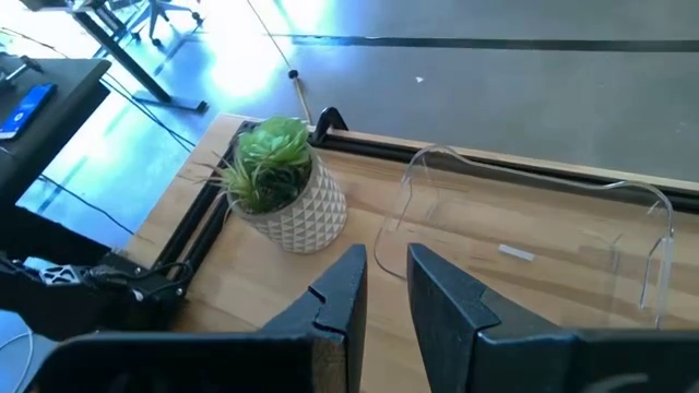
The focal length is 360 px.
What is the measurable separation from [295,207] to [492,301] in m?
0.38

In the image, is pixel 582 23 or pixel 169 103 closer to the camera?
pixel 582 23

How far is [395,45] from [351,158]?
1.73 m

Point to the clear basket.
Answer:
(524, 236)

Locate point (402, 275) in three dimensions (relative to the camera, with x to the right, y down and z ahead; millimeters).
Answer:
(62, 104, 475)

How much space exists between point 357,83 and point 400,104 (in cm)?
33.7

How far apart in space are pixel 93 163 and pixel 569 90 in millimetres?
2897

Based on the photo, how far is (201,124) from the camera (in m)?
2.32

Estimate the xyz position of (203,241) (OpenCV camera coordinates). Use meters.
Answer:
(-0.255, 0.073, 0.591)

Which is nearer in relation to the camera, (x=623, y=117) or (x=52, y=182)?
(x=623, y=117)

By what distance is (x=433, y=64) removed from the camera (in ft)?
6.27

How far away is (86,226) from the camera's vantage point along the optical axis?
209.7cm

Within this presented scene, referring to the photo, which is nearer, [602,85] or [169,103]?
[602,85]

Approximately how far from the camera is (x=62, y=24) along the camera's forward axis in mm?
2576

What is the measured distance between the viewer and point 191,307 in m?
0.55

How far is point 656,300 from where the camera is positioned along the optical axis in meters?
0.38

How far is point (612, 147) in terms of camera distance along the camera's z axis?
1366 millimetres

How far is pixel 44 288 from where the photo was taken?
399 mm
